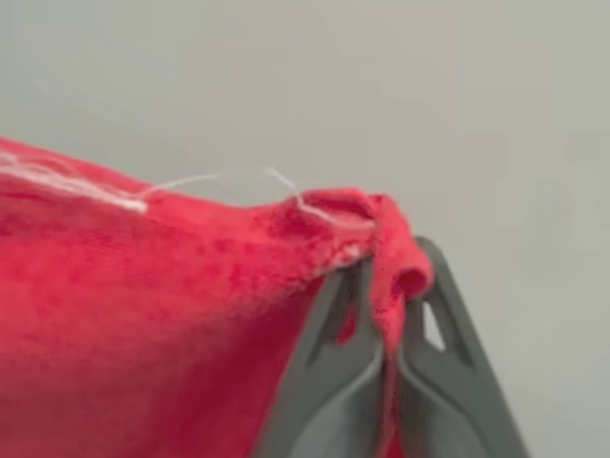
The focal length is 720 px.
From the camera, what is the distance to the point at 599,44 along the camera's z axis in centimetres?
36.2

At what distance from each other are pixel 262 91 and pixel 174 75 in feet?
0.202

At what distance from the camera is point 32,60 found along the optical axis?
19.90 inches

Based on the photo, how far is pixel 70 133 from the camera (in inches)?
20.50

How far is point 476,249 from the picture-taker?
0.443 metres

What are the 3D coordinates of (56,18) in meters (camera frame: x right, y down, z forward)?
(-0.165, -0.139, 0.482)

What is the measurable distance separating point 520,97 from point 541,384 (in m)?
0.197

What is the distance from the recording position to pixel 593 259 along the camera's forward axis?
417mm

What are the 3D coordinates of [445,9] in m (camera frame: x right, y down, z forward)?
(0.077, -0.120, 0.384)

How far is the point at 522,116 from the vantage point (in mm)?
395

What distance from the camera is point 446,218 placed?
0.440 metres

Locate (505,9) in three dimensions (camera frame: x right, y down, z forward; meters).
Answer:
(0.107, -0.117, 0.372)

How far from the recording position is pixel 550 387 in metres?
0.469

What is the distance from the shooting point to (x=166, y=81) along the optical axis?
0.472 metres

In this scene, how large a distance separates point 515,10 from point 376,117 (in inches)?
4.03
